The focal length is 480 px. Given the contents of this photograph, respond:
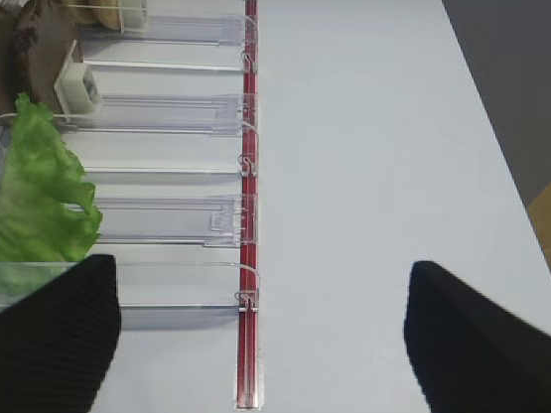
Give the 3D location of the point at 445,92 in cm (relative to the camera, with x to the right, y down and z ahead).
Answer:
(15.0, -10.0, 42.7)

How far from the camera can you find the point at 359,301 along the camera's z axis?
31.2 centimetres

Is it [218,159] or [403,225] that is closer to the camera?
[403,225]

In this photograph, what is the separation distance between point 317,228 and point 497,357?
10.21 inches

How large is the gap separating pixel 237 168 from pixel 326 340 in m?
0.142

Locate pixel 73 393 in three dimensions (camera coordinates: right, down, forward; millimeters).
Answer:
(-40, 37, 98)

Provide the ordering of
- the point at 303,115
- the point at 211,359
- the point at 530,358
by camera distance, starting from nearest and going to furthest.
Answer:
the point at 530,358 → the point at 211,359 → the point at 303,115

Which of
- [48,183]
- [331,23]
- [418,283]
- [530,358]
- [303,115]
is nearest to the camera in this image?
[530,358]

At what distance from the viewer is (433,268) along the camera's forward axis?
0.375 ft

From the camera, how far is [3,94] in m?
0.319

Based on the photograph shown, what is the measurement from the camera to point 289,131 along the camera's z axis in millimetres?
391

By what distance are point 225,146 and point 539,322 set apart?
24.5 cm

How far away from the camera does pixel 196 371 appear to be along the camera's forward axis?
28.2 cm

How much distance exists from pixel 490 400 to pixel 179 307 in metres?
0.241

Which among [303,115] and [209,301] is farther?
[303,115]

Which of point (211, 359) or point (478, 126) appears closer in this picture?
point (211, 359)

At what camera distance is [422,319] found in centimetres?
11.3

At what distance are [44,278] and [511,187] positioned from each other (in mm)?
331

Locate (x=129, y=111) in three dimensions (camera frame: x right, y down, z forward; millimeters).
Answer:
(-119, -77, 392)

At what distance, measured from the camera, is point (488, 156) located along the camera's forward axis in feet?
1.274

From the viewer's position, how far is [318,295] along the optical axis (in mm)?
312

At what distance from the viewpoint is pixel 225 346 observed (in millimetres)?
291

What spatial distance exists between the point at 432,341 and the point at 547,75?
714 millimetres
